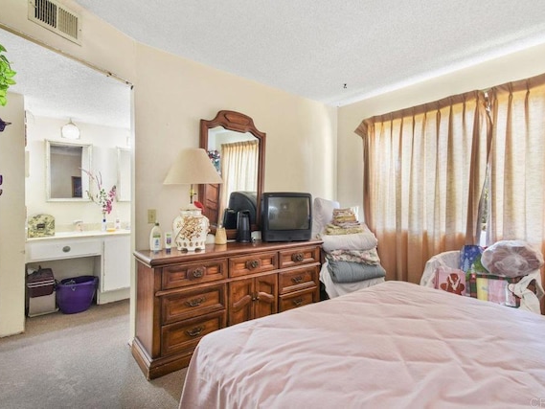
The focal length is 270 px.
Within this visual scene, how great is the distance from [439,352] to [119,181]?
3.83m

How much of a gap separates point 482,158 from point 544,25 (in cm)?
98

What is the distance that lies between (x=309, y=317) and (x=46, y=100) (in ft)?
9.64

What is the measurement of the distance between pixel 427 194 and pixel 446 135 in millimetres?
583

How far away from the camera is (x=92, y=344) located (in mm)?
2322

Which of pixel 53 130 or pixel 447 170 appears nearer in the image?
pixel 447 170

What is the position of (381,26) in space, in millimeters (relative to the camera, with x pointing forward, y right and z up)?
(1945, 774, 1263)

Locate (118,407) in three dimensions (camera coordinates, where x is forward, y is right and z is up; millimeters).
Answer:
(1632, -927, -1220)

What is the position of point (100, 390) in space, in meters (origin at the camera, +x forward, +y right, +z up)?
(1.77, -1.13, -1.21)

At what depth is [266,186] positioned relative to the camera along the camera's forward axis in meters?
3.00

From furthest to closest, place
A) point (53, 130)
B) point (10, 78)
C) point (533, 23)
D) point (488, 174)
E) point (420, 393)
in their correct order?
point (53, 130)
point (488, 174)
point (533, 23)
point (10, 78)
point (420, 393)

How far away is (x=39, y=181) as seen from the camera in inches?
120

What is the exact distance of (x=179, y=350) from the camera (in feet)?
6.43

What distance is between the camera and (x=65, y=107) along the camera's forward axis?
8.91 ft

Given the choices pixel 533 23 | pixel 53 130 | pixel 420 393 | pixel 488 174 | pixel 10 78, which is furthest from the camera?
pixel 53 130

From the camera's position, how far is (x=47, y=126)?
305 cm

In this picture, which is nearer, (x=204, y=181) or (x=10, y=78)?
(x=10, y=78)

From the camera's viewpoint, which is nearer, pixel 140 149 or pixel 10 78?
pixel 10 78

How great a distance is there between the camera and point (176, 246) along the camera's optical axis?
2.16 metres

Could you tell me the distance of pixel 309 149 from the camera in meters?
3.40

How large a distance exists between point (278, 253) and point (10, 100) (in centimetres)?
268

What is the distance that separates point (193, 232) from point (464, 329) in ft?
5.71

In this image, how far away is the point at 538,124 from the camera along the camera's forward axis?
2122mm
